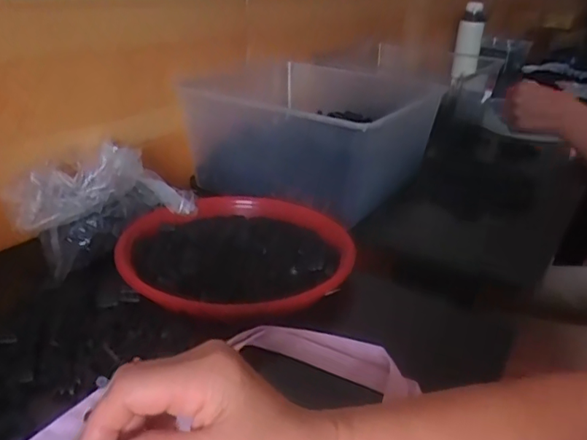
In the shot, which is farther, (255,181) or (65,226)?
(255,181)

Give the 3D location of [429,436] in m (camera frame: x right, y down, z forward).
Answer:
(0.076, 0.122, 0.305)

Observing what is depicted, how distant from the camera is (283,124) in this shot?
62.4cm

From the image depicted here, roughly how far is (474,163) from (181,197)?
48.3 centimetres

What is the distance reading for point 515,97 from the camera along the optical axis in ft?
2.65

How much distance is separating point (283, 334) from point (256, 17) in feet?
3.22

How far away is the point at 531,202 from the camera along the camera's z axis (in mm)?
916

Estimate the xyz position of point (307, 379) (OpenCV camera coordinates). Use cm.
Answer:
(1.1, 12.9, 44.3)

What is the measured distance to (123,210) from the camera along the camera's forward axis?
57.9 centimetres

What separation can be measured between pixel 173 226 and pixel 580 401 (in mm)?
429

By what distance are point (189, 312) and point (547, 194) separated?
2.250 feet

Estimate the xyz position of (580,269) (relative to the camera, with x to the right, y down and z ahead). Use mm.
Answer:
(547, 95, 1028)

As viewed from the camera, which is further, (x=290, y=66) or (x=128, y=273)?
(x=290, y=66)

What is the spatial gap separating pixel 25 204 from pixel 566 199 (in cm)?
83.4

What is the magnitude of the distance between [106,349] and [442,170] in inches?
24.05

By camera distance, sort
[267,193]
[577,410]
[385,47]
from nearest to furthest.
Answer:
[577,410]
[267,193]
[385,47]

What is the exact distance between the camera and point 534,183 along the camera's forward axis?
2.947 ft

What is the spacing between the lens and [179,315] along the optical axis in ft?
1.59

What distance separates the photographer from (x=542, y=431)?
0.32m

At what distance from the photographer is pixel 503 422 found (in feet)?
1.04

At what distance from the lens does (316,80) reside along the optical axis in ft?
2.97

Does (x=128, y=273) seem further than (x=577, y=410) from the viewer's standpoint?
Yes

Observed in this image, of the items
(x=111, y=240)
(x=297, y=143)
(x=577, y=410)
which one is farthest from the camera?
(x=297, y=143)
